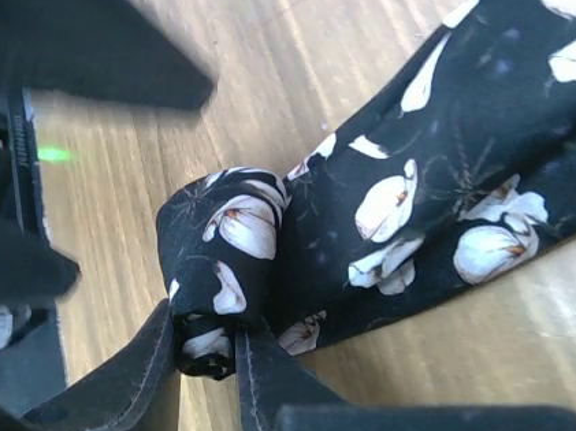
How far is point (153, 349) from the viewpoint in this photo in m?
0.102

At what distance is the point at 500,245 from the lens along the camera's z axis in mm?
109

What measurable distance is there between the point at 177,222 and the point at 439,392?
0.070 m

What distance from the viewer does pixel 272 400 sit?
0.079 m

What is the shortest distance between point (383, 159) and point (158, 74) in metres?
0.055

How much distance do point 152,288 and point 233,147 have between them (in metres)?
0.061

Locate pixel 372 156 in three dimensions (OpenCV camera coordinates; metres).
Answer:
(0.019, -0.013, 0.124)

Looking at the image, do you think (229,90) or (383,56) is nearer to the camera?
(383,56)

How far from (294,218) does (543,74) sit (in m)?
0.063

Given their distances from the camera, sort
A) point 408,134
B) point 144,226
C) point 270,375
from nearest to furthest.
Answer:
1. point 270,375
2. point 408,134
3. point 144,226

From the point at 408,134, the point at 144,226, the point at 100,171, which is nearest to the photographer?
the point at 408,134

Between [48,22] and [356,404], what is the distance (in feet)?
0.343

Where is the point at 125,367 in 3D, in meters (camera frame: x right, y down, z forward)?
(-0.029, 0.027, 0.092)

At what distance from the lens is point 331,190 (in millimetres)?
131

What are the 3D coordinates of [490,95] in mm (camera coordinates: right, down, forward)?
(37, -22, 105)

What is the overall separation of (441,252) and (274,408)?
5.7cm

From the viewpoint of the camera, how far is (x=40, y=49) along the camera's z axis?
74 millimetres

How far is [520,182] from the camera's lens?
10.7 cm

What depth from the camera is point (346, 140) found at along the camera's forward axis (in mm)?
132

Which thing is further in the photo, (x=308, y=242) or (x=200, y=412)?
(x=200, y=412)

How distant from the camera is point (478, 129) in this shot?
0.106 metres

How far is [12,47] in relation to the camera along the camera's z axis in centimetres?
7.2

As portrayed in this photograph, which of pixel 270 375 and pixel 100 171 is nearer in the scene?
pixel 270 375
